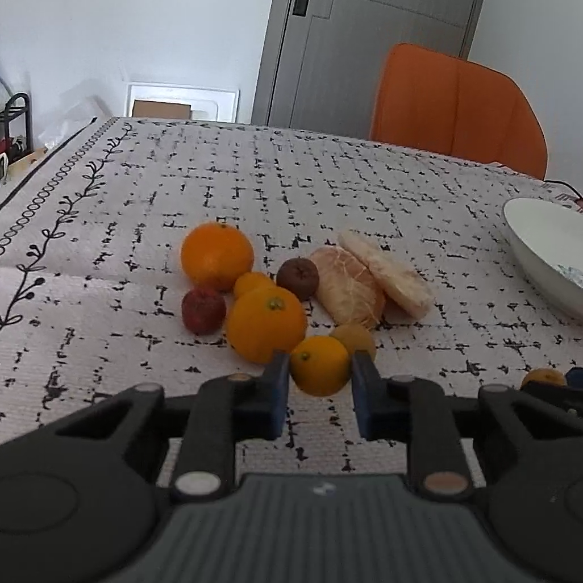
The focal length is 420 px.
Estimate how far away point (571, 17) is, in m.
1.061
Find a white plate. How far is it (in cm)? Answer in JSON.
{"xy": [581, 266], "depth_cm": 37.8}
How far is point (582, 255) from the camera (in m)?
0.391
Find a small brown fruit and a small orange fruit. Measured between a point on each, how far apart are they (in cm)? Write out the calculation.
Small brown fruit: pixel (299, 276), depth ~ 24.7 cm
Small orange fruit: pixel (217, 253), depth ~ 23.3 cm
Offset across the image ~ 4.7 cm
Depth offset = 24.7 - 23.3 = 1.4 cm
Distance = sqrt(offset across the image**2 + depth offset**2) = sqrt(4.7**2 + 1.4**2) = 4.9 cm
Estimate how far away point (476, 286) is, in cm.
31.1
